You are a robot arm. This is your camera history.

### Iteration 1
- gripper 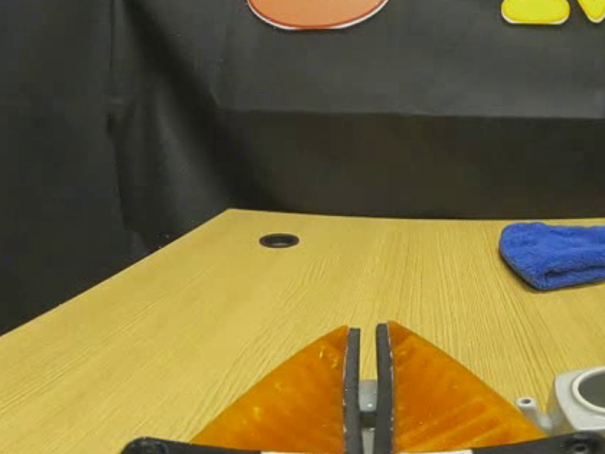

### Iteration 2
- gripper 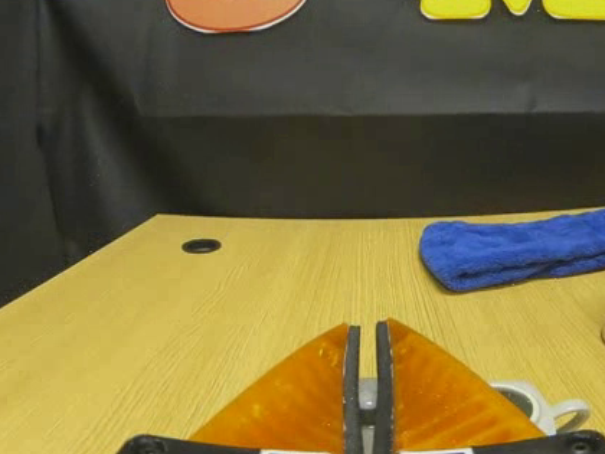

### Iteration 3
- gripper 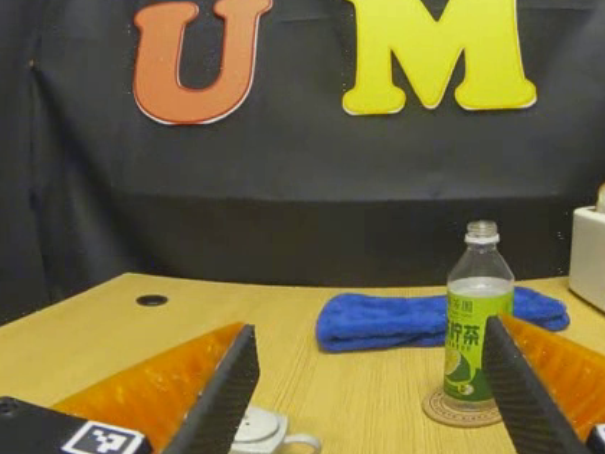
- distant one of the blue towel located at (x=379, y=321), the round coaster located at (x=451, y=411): blue towel
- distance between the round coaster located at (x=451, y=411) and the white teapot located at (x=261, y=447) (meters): 0.19
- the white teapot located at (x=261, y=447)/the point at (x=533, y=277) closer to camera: white teapot located at (x=261, y=447)
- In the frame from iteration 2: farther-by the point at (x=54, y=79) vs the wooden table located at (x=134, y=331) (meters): 0.33
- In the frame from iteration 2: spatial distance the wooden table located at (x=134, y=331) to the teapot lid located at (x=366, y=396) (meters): 0.32
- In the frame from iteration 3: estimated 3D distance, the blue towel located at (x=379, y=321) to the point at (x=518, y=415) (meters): 0.48
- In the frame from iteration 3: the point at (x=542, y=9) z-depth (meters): 0.64
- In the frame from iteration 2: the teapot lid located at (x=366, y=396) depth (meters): 0.11
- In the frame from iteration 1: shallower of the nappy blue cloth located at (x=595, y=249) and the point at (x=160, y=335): point at (x=160, y=335)
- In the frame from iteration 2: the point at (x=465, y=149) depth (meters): 0.65
